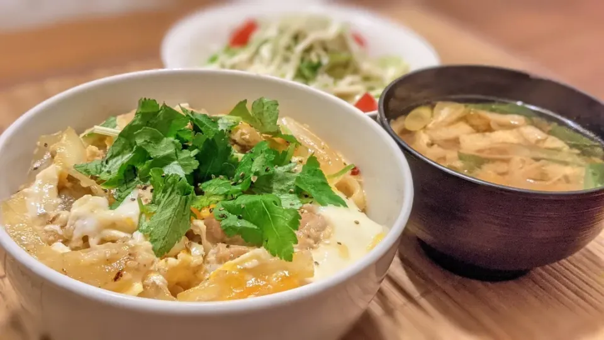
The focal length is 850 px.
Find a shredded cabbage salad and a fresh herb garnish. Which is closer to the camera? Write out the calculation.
Shredded cabbage salad: at (311, 57), depth ≈ 53.3 cm
Fresh herb garnish: at (211, 175), depth ≈ 30.5 cm
Depths: 30.5 < 53.3
Closer to the camera: fresh herb garnish
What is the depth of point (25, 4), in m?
0.746
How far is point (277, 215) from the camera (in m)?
0.278
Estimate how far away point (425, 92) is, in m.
0.377
